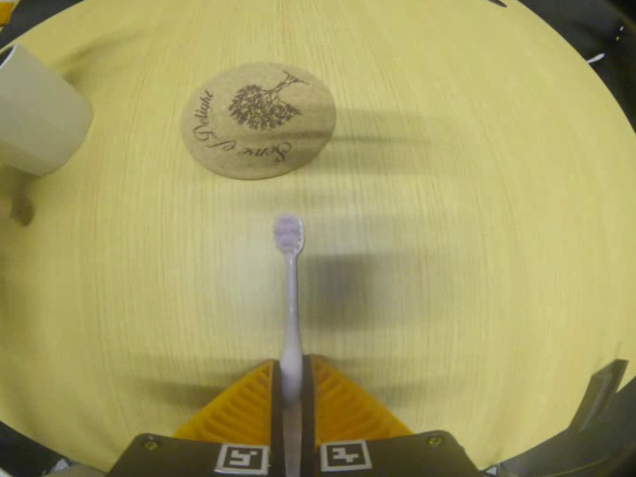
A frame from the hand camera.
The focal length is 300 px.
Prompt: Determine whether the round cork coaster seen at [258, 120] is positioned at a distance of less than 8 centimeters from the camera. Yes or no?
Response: no

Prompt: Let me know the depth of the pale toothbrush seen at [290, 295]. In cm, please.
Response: 14.2 centimeters

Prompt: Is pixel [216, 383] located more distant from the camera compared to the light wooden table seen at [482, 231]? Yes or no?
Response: no

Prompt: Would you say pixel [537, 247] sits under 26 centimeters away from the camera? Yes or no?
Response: yes

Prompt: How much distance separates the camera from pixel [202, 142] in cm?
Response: 16.1 centimeters

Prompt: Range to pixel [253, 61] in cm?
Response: 17.8 centimeters

